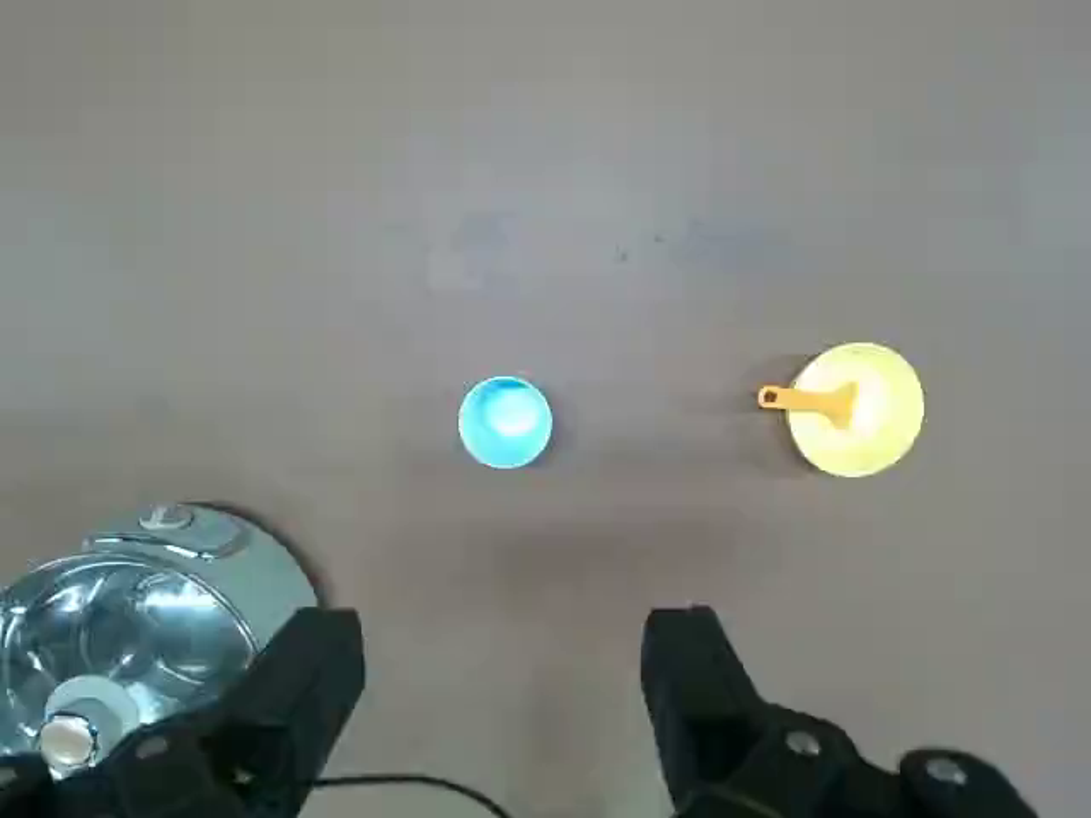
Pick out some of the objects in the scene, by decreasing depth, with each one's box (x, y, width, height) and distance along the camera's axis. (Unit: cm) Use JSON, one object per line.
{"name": "blue cup", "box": [459, 377, 93, 92], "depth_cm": 61.7}
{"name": "yellow bowl", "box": [788, 343, 136, 134], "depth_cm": 60.9}
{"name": "orange spoon", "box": [757, 382, 100, 47], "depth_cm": 59.6}

